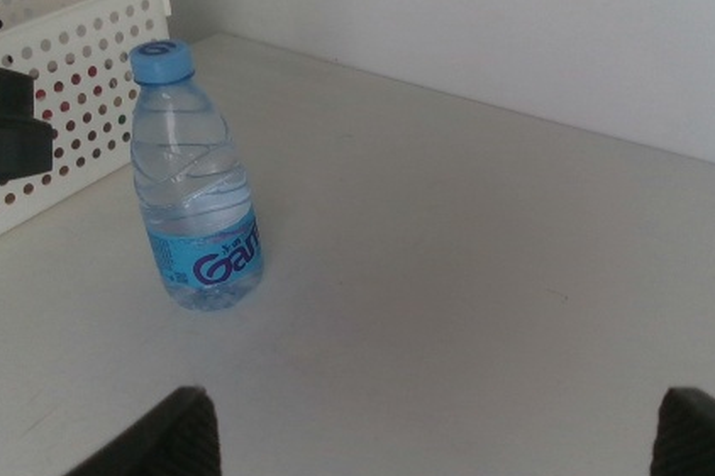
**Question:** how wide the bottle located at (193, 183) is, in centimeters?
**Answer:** About 6.3cm

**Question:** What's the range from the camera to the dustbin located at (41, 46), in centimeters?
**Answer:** About 53.3cm

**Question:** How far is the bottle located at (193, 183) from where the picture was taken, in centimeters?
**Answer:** About 43.3cm

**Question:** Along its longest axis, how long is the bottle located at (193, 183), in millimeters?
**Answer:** About 165mm

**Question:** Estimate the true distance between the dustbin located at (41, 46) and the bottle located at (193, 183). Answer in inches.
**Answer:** About 7.6in

